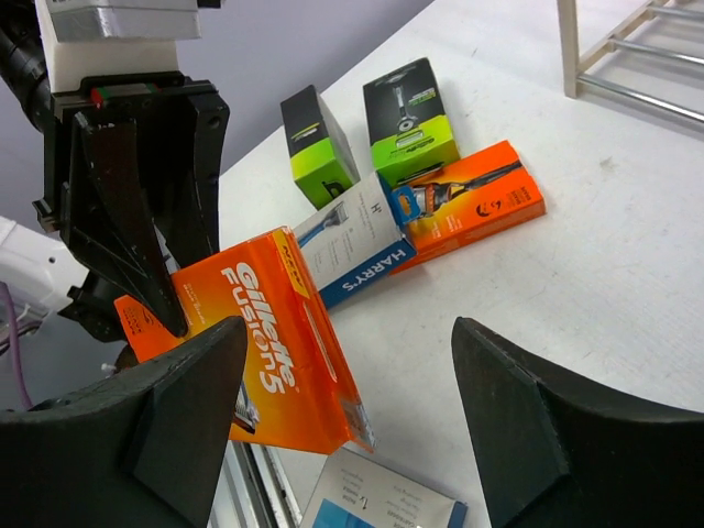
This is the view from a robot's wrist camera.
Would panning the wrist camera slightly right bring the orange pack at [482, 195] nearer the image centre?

Yes.

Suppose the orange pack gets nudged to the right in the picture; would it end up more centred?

No.

